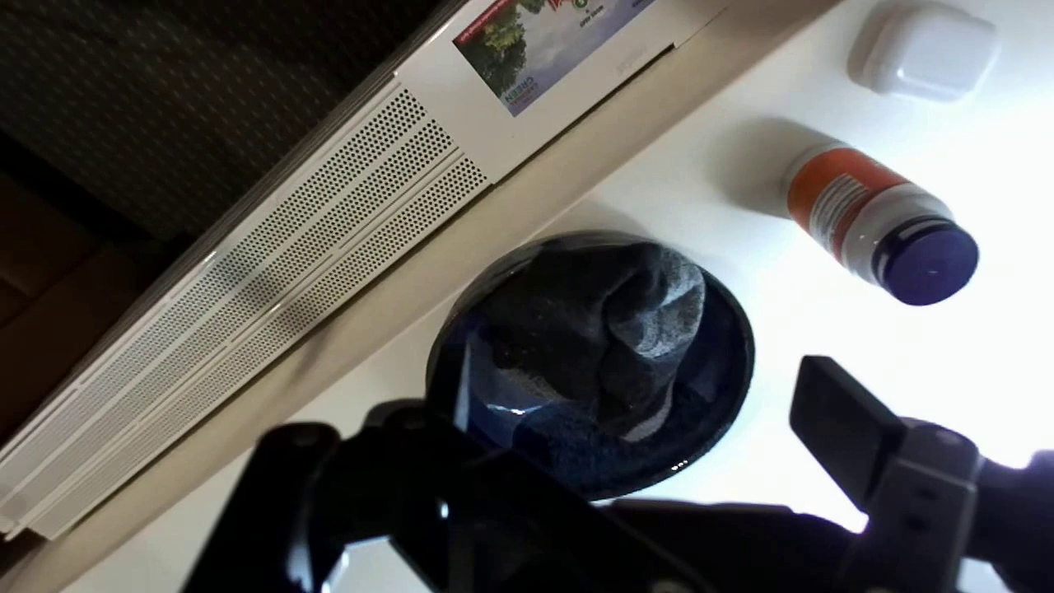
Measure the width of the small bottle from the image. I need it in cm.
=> ~5cm
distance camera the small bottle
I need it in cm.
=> ~26cm
